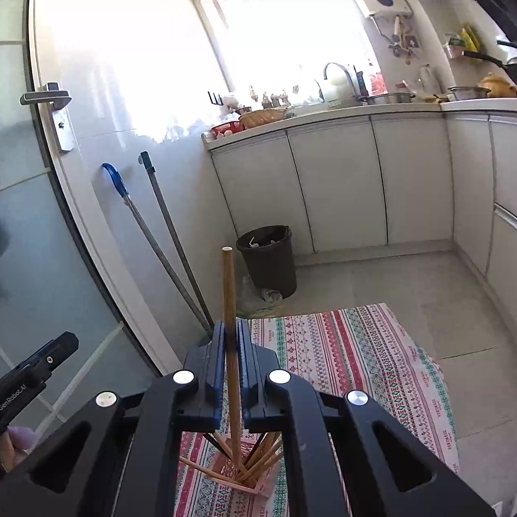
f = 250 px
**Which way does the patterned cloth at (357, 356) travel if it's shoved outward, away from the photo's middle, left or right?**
right

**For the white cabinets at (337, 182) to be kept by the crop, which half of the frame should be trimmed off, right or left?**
left

